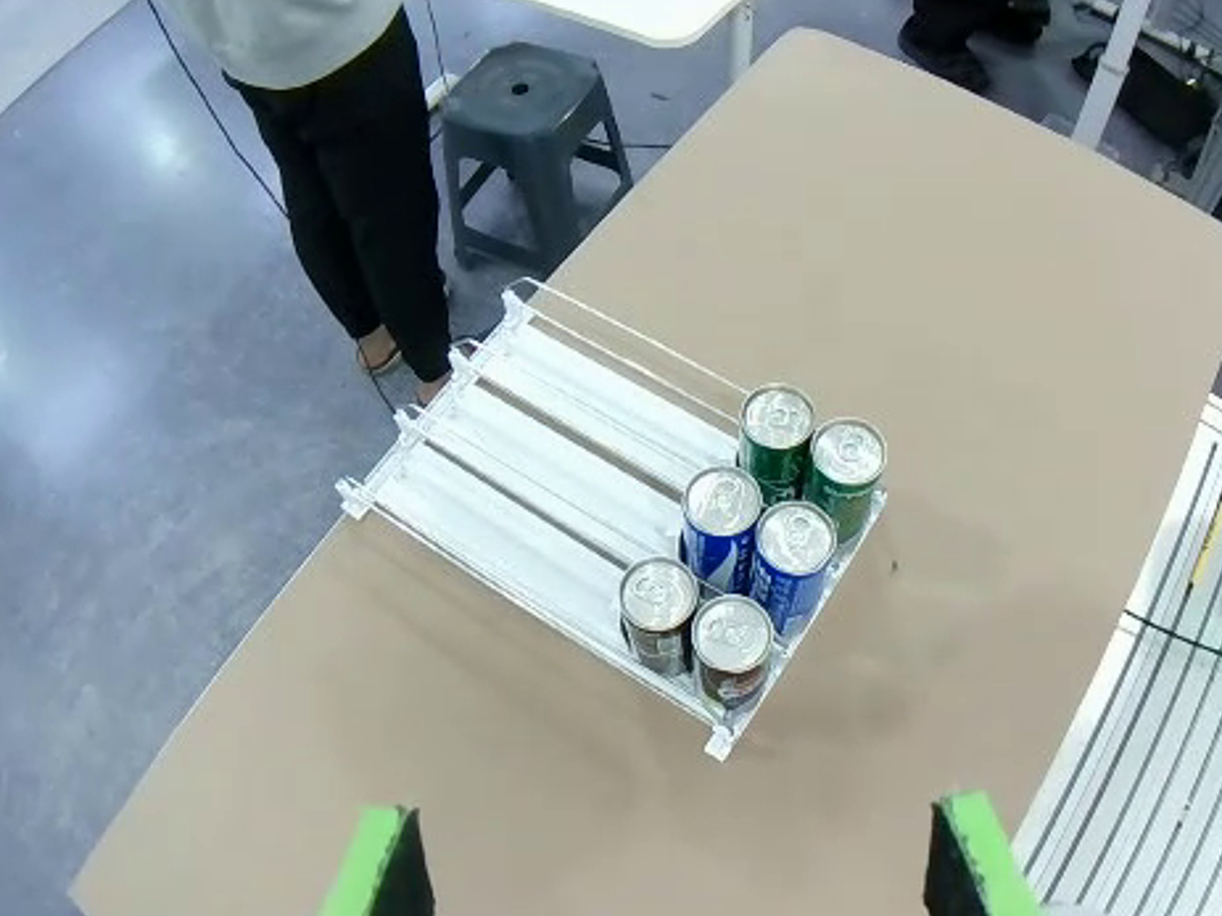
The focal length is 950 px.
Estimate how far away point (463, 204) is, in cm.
190.5
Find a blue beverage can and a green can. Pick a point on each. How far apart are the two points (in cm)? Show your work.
Blue beverage can: at (724, 502), depth ≈ 61.5 cm
Green can: at (848, 450), depth ≈ 62.9 cm
Offset across the image ≈ 9.1 cm
Depth offset = 62.9 − 61.5 = 1.4 cm
Distance = √(offset across the image² + depth offset²) = √(9.1² + 1.4²) = 9.2 cm
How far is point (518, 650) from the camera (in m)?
0.723
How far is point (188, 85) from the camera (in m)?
2.375
